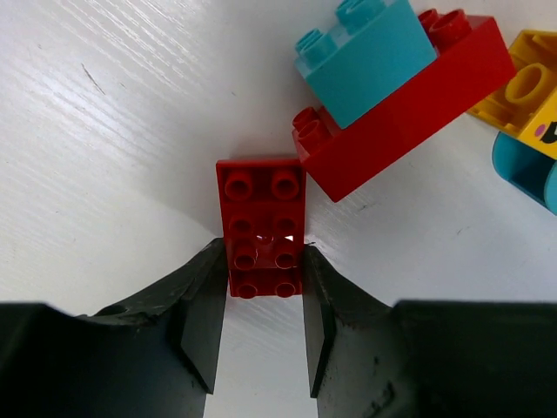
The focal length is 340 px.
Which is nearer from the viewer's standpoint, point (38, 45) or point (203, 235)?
point (38, 45)

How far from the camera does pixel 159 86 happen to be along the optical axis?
0.121 m

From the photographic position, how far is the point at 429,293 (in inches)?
7.17

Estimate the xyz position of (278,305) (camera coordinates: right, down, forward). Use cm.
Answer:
(0.0, 4.9, 18.0)

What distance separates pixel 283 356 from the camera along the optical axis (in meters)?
0.203

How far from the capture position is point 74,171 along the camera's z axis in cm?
13.6

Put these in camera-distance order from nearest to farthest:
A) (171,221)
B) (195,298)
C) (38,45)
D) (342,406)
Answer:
(342,406), (195,298), (38,45), (171,221)

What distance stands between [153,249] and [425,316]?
0.471ft

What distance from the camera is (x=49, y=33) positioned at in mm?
111

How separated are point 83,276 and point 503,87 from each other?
194 millimetres

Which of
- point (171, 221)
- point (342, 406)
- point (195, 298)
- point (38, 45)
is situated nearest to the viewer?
point (342, 406)

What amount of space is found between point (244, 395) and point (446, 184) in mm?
179

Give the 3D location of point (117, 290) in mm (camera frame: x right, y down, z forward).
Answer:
(-80, 39, 169)

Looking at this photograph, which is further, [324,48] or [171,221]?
[171,221]

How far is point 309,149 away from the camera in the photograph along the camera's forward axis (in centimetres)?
10.8

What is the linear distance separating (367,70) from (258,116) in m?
0.048

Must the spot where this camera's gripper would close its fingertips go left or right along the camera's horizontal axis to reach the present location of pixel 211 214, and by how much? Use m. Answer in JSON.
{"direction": "left", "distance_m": 0.023}

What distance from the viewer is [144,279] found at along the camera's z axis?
0.166 m

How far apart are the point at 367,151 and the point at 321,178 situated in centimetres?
1.6

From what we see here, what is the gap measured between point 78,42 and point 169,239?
8.3 cm

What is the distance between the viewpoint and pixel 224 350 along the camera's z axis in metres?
0.197

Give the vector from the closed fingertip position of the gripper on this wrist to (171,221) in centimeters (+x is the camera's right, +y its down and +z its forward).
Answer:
(-4.1, -1.2, 0.1)

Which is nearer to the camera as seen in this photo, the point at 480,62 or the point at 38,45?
the point at 480,62

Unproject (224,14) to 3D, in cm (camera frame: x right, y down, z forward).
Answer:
(-1.8, -6.5, 11.1)

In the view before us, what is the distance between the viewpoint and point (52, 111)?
0.405 ft

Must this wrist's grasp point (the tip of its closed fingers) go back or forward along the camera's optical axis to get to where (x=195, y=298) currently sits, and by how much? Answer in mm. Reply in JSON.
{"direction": "back", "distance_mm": 60}

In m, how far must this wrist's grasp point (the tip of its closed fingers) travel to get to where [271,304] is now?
0.044
